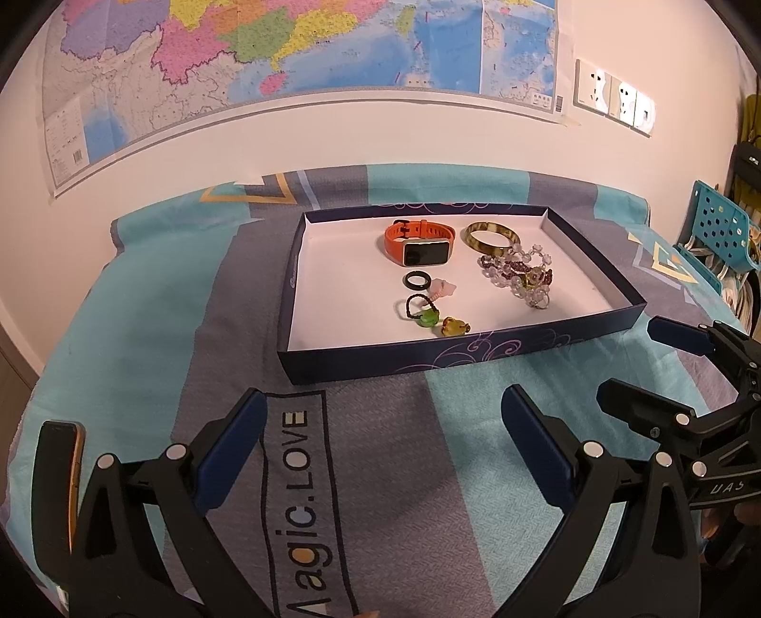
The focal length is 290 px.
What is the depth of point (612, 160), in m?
0.383
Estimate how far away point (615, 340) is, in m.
0.195
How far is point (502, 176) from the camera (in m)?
0.389
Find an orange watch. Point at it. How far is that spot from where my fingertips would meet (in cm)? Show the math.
Where the fingertips would meet: pixel (382, 383), depth ≈ 13.1 cm
Orange watch: pixel (426, 243), depth ≈ 24.9 cm
Forward = object depth − fingertip depth = 24.9 − 13.1 = 11.8 cm
Right of the fingertips ≈ 3.8 cm
Down from the fingertips ≈ -9.0 cm
Distance = √(forward² + right² + down²) = √(11.8² + 3.8² + (-9.0)²) = 15.3 cm
